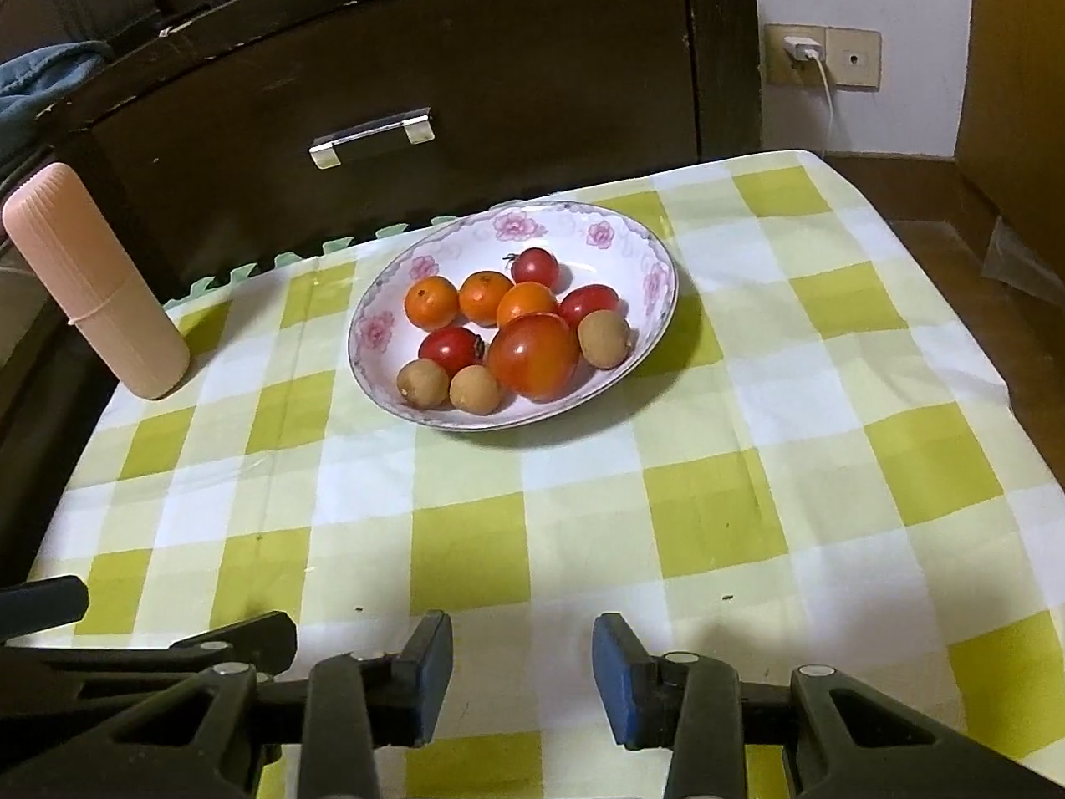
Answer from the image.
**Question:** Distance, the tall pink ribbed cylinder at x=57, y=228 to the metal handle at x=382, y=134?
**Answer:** I'd say 0.222m.

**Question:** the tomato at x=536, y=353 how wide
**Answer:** The tomato at x=536, y=353: about 0.040m.

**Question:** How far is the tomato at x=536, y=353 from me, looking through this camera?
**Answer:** Maybe 0.282m.

